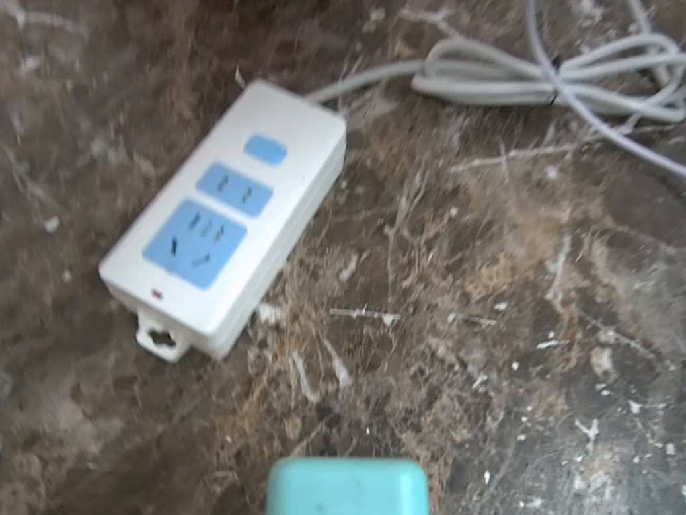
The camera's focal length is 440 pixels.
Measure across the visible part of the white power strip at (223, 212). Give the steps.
Real span ~ 14.0 cm
Opposite edges: (142, 345), (296, 95)
Span in the image = sqrt((296 - 142)**2 + (345 - 95)**2) = 294 px
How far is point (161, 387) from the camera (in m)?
0.199
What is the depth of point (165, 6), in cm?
30.2
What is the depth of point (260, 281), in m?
0.205
